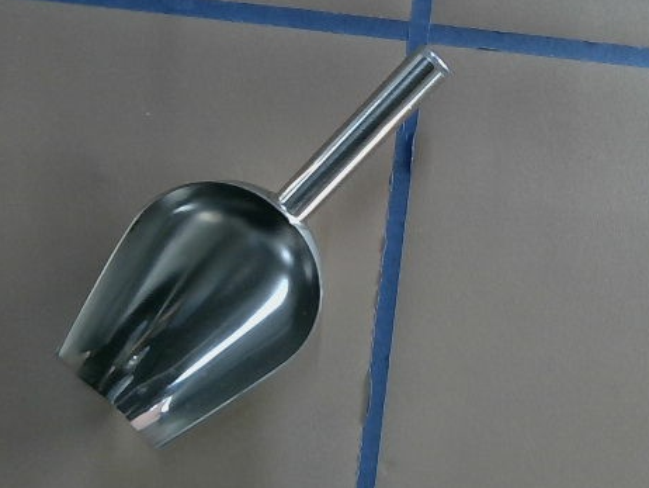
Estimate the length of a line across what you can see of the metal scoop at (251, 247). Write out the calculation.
Real span ≈ 23.4 cm
Opposite edges: (104, 395), (440, 59)
Span in pixels = √((440 - 104)² + (395 - 59)²) = 475 px
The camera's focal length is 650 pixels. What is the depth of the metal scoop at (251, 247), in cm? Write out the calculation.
Distance from the camera = focal length × real span / span in pixels = 650 × 23.4 / 475 = 32.0 cm
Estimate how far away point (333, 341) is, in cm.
34.5
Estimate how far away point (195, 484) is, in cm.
34.9
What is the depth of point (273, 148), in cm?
33.7
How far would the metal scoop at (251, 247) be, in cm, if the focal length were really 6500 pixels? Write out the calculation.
Distance from the camera = focal length × real span / span in pixels = 6500 × 23.4 / 475 = 320.2 cm
